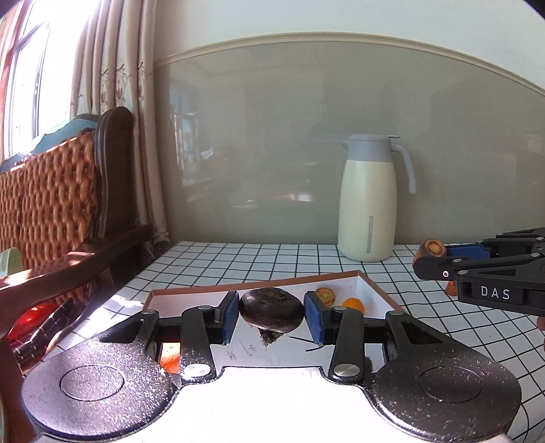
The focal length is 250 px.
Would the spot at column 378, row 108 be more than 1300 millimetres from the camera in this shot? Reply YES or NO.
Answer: NO
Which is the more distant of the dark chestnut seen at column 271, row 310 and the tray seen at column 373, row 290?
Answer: the tray
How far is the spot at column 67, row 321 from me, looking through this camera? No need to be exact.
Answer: 463 millimetres
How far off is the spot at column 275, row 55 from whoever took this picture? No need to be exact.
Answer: 542 millimetres
